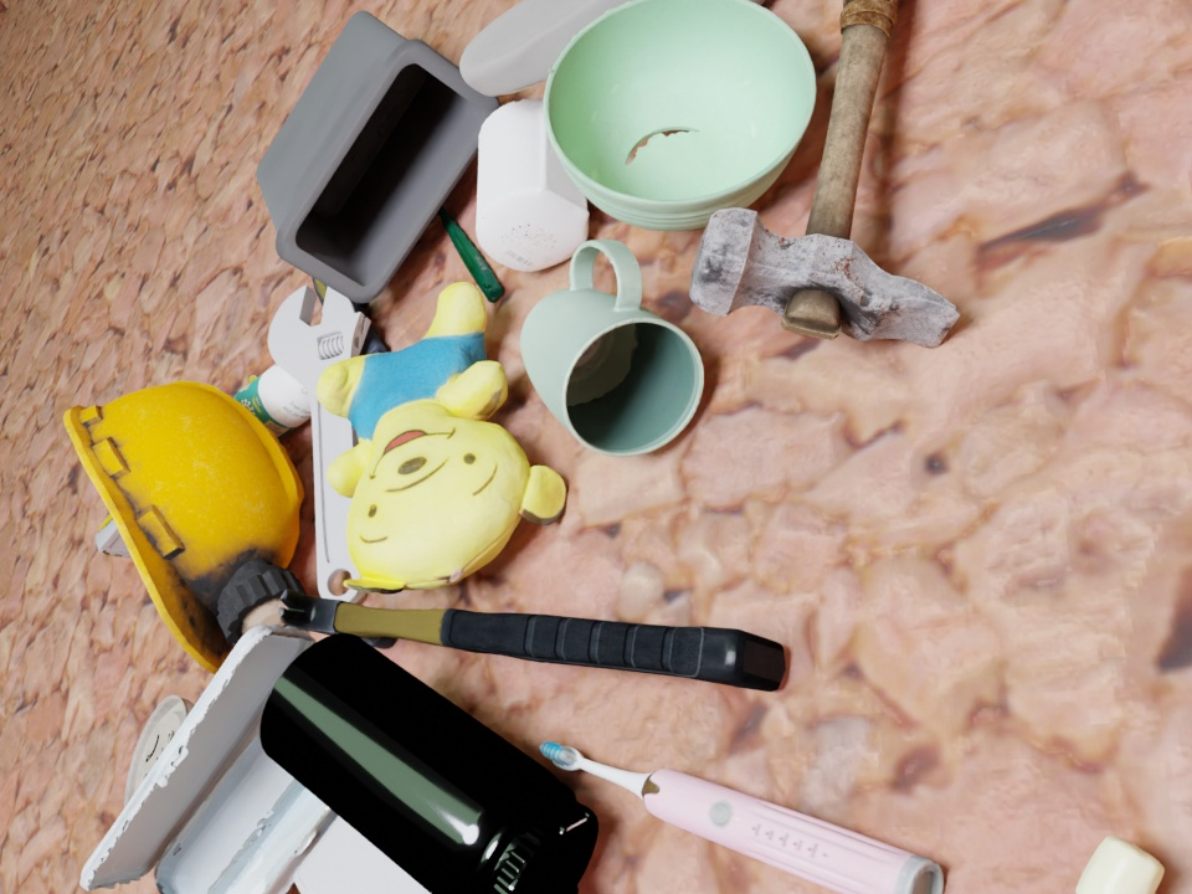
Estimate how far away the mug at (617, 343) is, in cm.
66.2
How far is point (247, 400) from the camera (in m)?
1.05
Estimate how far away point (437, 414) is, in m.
0.71
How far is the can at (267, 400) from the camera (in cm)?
97.8
